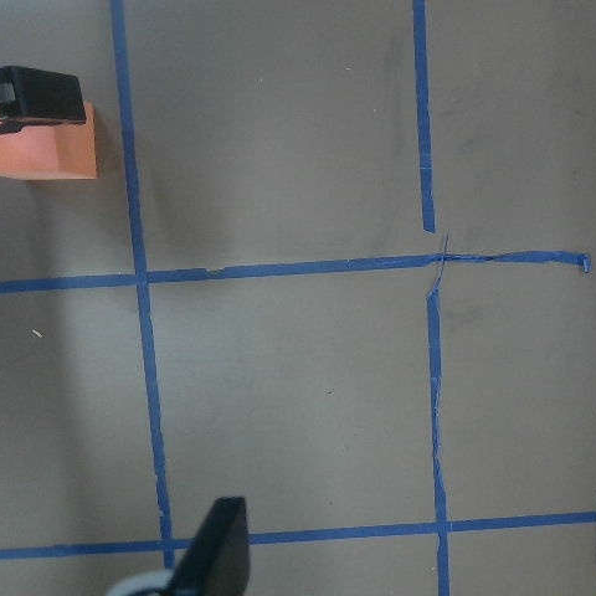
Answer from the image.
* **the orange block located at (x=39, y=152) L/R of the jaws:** Left
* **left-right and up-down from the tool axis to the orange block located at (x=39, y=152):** Left: 26 cm, then up: 14 cm
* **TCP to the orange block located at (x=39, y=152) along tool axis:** 26 cm
